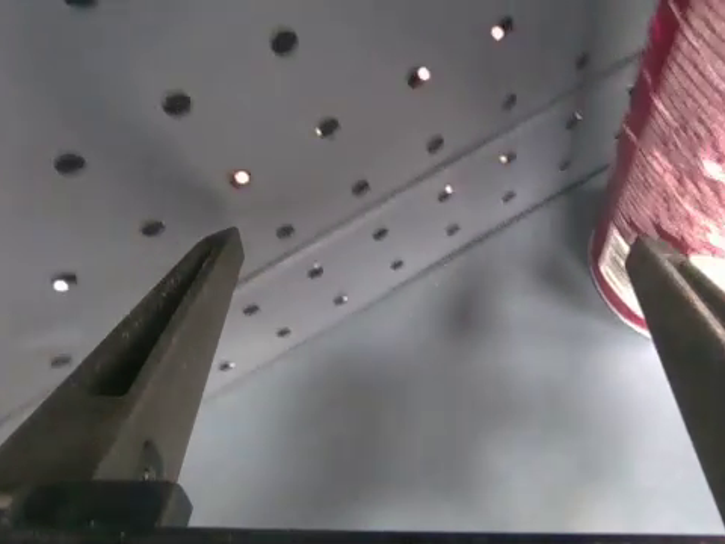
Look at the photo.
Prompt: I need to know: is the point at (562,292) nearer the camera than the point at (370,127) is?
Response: No

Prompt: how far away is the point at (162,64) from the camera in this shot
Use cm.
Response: 9.6 cm

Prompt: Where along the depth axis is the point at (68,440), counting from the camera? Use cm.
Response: 7.2 cm

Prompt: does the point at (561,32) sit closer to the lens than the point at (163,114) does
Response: No

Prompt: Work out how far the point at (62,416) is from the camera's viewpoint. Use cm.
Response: 7.6 cm

